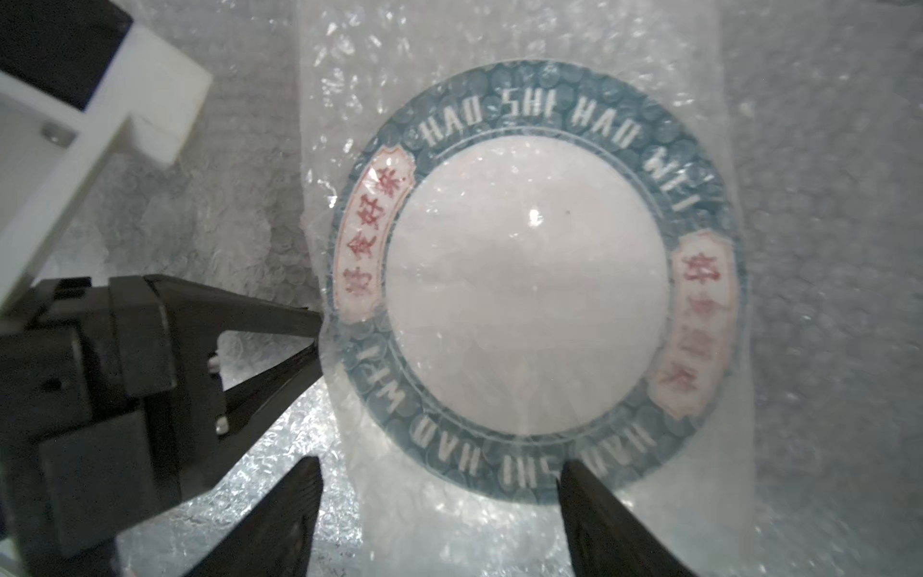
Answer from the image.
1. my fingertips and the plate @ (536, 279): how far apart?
approx. 0.089 meters
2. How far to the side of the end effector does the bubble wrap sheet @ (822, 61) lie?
right: 0.174 meters
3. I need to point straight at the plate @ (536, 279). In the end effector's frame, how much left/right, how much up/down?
right: 0.040 meters and up: 0.023 meters
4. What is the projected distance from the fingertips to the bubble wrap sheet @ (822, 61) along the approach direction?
approx. 0.119 meters
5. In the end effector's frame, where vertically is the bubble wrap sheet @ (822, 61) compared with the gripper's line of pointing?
up: 0.109 meters
